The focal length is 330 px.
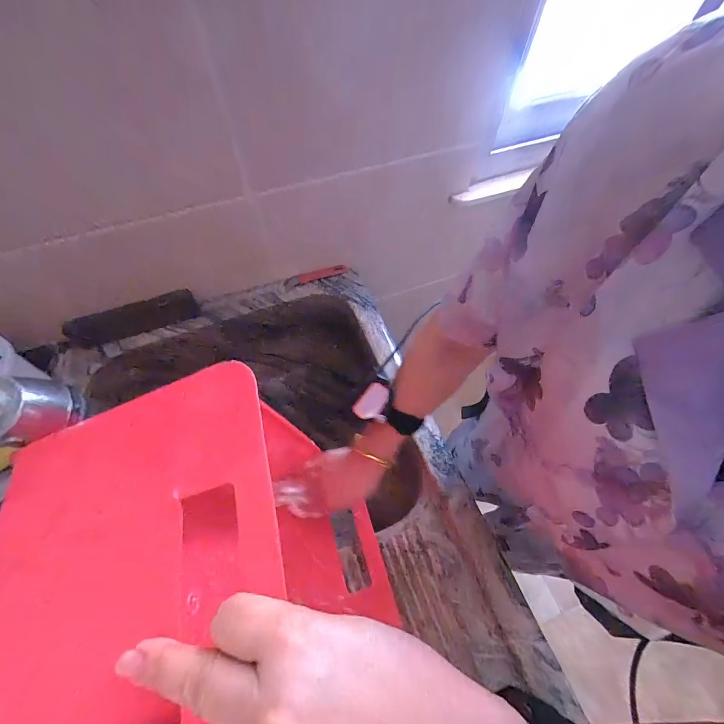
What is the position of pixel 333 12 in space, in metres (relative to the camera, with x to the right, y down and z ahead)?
(-0.018, -0.217, 0.206)

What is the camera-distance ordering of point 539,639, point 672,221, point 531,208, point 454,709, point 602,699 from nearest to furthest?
point 454,709, point 672,221, point 531,208, point 539,639, point 602,699

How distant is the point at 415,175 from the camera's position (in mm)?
567

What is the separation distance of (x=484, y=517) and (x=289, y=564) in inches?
10.87

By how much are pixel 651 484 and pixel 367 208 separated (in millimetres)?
574

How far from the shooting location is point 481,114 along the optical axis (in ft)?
1.684

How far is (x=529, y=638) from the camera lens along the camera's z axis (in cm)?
38.9

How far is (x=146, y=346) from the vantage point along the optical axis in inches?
23.76

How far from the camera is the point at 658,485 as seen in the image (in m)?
0.185

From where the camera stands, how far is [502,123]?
0.573 metres

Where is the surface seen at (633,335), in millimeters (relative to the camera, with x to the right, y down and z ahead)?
(148, -14, 180)

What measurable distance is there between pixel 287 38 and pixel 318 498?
1.661 feet

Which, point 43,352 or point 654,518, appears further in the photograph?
point 43,352

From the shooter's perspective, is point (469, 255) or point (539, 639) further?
point (469, 255)

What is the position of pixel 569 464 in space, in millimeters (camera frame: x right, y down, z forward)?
(142, 70, 226)

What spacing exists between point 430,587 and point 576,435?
338mm

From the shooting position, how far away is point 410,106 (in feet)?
1.318

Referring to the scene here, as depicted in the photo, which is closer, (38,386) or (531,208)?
(531,208)

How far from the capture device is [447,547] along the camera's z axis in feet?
1.480

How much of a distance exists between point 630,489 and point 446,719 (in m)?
0.161

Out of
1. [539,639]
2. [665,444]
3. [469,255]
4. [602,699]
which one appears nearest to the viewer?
[665,444]

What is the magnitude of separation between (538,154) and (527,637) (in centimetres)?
78.9

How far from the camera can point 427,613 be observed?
425mm
